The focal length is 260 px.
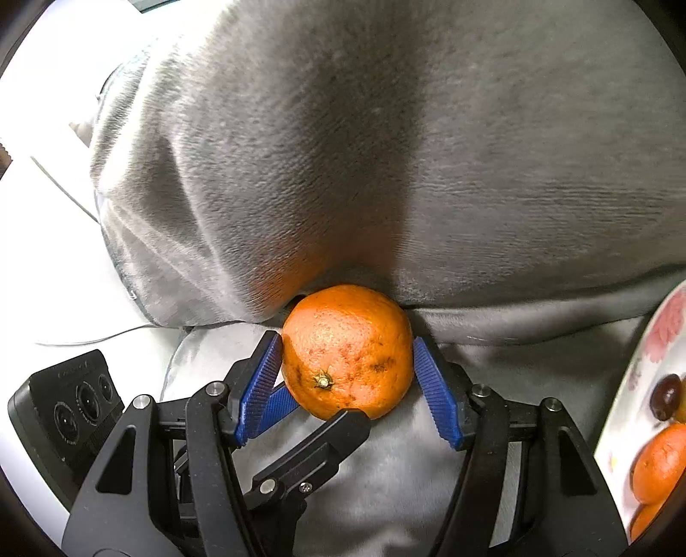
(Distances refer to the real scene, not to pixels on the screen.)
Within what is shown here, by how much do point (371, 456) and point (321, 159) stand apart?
15.2 cm

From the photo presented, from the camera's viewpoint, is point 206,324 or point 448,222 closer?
point 448,222

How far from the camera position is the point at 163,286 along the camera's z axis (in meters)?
0.22

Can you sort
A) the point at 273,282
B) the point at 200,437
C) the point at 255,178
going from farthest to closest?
the point at 273,282, the point at 255,178, the point at 200,437

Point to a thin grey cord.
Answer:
(64, 190)

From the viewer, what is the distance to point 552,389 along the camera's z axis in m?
0.09

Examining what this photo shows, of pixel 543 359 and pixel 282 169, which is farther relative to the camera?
pixel 543 359

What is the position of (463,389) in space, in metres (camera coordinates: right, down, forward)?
(0.039, 0.039, 0.074)

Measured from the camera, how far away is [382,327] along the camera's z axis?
0.12m

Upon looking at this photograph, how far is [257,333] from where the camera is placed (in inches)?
9.14

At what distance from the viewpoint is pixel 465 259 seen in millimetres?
97

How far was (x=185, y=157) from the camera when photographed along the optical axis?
7.1 cm

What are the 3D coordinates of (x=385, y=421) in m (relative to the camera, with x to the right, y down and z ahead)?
(0.024, 0.088, 0.134)

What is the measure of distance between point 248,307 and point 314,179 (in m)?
0.12

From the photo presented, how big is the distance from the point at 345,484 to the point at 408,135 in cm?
17.6

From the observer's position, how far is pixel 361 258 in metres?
0.12

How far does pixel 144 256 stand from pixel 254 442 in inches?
7.59

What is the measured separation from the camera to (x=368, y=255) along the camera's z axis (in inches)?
4.65
